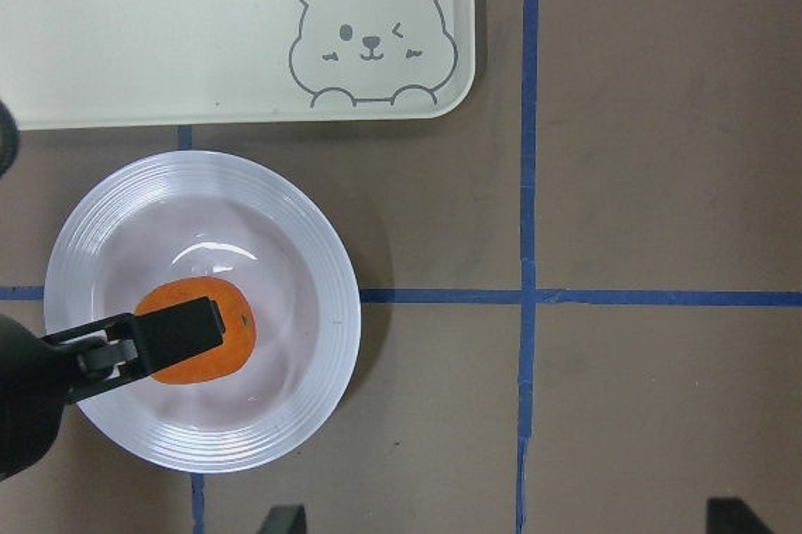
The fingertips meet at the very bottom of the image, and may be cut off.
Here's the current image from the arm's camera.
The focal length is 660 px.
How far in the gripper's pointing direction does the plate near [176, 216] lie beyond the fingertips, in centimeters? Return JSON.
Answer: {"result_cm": 30.2}
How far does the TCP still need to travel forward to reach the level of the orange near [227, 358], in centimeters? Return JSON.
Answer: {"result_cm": 26.2}
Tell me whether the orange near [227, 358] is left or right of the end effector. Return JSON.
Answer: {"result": "left"}
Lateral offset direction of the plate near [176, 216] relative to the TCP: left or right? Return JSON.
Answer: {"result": "left"}
